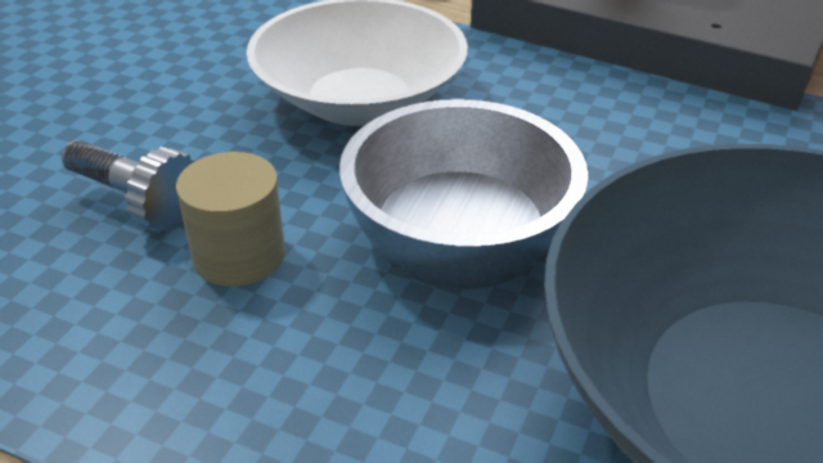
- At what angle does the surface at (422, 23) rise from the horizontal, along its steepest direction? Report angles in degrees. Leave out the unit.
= 55
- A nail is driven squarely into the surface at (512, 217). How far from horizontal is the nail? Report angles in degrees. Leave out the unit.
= 90
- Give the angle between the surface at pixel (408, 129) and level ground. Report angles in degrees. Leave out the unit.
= 77
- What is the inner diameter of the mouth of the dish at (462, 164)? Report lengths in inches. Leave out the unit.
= 3
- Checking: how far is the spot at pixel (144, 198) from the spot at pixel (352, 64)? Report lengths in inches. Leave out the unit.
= 5
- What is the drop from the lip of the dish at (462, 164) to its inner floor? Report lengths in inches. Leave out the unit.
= 1
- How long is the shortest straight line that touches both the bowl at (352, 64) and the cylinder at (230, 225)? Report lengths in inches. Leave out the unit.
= 2
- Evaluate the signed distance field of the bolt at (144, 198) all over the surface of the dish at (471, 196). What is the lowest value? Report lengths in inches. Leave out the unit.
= 2
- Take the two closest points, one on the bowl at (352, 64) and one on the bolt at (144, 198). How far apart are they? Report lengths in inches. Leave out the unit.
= 2
